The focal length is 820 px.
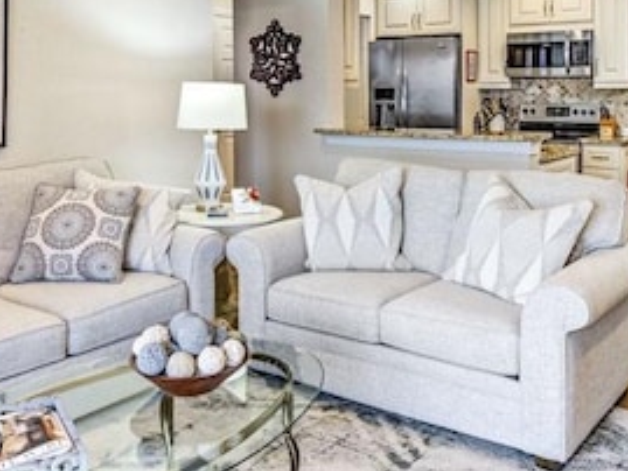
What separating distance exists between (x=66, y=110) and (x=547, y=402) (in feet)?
9.21

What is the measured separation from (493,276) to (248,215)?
1.47 meters

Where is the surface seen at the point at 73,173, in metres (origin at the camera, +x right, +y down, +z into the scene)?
(-1.15, -0.30, 3.93)

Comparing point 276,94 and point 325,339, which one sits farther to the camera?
point 276,94

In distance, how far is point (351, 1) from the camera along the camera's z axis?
587 cm

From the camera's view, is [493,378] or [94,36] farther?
[94,36]

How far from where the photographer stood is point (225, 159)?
293 inches

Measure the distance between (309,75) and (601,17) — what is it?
2528mm

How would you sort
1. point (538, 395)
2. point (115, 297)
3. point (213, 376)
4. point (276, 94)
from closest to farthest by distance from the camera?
1. point (213, 376)
2. point (538, 395)
3. point (115, 297)
4. point (276, 94)

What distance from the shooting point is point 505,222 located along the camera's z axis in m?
3.26

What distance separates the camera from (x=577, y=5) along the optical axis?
21.6 feet

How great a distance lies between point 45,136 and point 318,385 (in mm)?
2389

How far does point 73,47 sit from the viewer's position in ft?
13.8

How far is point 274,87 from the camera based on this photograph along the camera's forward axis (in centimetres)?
605

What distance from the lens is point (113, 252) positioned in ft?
11.4

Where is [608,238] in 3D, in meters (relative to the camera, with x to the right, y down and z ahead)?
(1.19, 0.01, 3.26)

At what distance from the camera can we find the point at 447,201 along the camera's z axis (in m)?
3.68

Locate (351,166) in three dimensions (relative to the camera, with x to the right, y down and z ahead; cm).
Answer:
(19, -35, 403)

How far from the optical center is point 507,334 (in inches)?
111

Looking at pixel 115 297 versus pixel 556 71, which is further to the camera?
pixel 556 71

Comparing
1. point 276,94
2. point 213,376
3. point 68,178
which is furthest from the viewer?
point 276,94

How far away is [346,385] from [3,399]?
1389mm

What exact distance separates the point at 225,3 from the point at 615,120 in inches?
155
